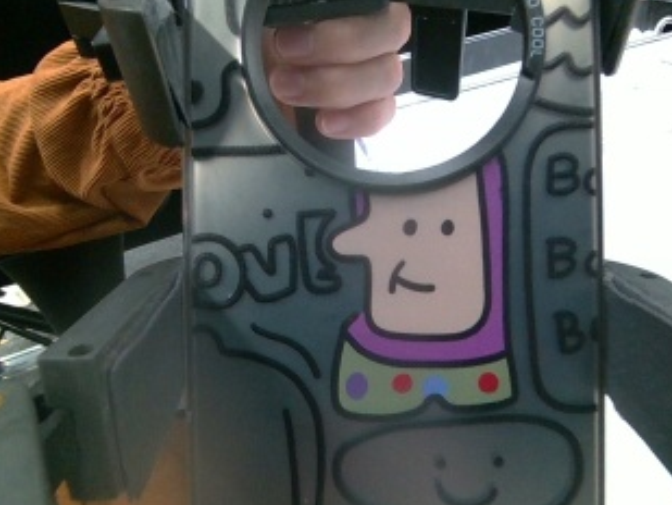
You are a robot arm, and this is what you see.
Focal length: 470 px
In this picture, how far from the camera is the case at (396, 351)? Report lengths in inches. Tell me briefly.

Estimated at 3.0 inches.

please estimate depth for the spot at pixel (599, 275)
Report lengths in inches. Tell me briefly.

Roughly 3.0 inches.

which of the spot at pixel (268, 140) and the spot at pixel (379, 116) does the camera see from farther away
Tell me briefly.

The spot at pixel (379, 116) sits farther back.

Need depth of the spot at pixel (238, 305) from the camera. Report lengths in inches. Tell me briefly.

Around 3.0 inches.

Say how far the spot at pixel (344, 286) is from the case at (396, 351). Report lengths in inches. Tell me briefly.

About 0.5 inches.

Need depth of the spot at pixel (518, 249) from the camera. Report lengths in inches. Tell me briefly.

Looks like 2.9 inches.

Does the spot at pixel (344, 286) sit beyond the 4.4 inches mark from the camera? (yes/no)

No.

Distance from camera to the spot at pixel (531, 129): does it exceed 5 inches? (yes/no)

No.

